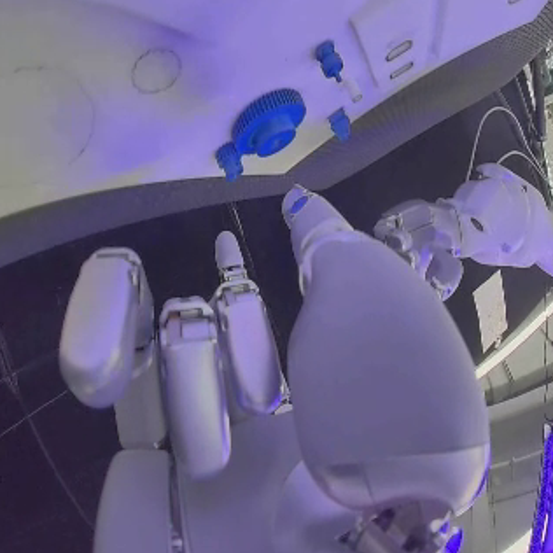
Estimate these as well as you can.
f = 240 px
Which one is more distant from the lens: the spot at (235,123) or the spot at (487,126)? Format: JSON
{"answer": "spot at (487,126)"}
Say which is more distant from the camera: the spot at (354,116) or the spot at (392,84). Format: JSON
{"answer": "spot at (354,116)"}
How far from the camera would you say the spot at (375,137) is in m? Roughly is fine. Format: JSON
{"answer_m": 0.38}
What's the camera depth reading for the spot at (336,147) in m? Roughly is fine. Format: JSON
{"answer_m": 0.35}
Please tell me the depth of the spot at (464,128) as seen from the camera. (Unit: m) Roughly is fine. Format: JSON
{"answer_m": 0.52}
